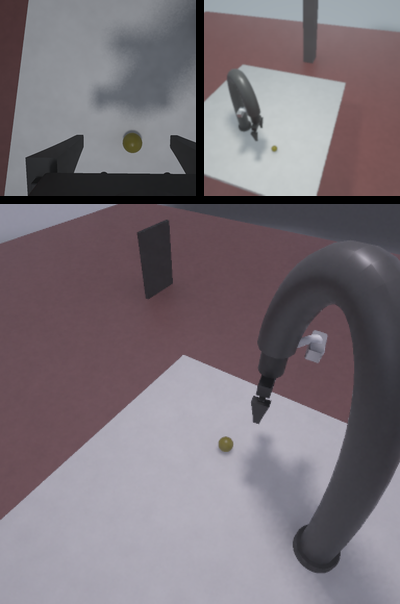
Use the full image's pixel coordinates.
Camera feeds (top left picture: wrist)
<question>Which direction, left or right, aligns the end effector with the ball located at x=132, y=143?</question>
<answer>right</answer>
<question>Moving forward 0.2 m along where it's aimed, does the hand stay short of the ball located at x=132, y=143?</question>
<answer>no</answer>
